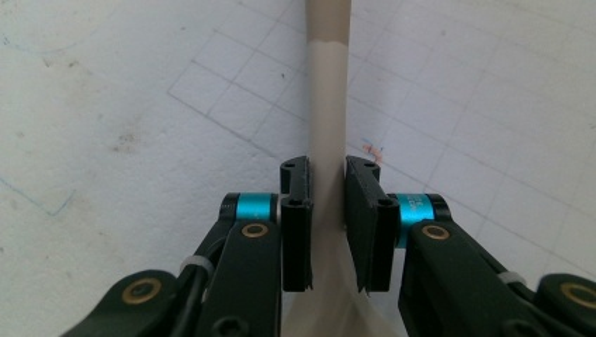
What's the camera's distance to point (356, 23)?
=> 14.5 cm
Find which of point (577, 268) and point (79, 218) lies farther from the camera.
=> Point (79, 218)
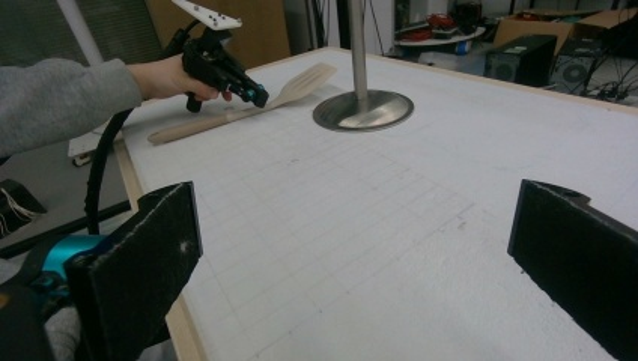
What's the camera's distance to point (620, 81)?
=> 180.0 cm
Find which of point (360, 245) and point (518, 324) lies farther from the camera.
=> Point (360, 245)
